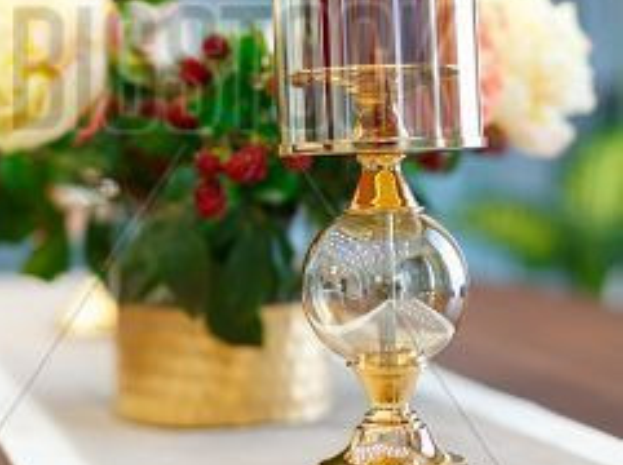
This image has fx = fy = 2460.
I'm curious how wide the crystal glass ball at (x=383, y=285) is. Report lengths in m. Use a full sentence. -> To fit around the crystal glass ball at (x=383, y=285), the fingers should spread 0.08 meters.
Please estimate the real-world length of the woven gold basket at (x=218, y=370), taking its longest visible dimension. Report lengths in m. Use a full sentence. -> The real-world length of the woven gold basket at (x=218, y=370) comes to approximately 0.13 meters.
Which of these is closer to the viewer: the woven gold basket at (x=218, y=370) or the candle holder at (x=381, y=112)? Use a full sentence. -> Out of the woven gold basket at (x=218, y=370) and the candle holder at (x=381, y=112), closest to the camera is the candle holder.
